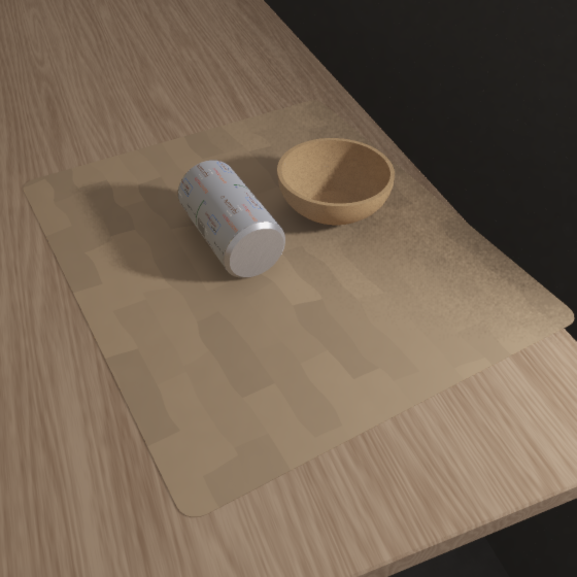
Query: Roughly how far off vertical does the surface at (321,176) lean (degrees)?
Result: 48
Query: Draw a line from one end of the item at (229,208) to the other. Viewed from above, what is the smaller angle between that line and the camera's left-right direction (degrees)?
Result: 61
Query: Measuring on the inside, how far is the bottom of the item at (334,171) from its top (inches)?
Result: 1.9
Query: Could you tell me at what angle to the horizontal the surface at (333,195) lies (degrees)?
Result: 2
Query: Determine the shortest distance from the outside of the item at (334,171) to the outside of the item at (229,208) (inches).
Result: 1.2
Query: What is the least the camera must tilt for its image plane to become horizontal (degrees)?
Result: 45
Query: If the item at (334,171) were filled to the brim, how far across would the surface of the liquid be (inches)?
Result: 4.5
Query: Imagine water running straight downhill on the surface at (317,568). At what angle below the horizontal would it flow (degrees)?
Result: 0
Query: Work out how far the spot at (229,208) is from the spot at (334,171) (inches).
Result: 6.9
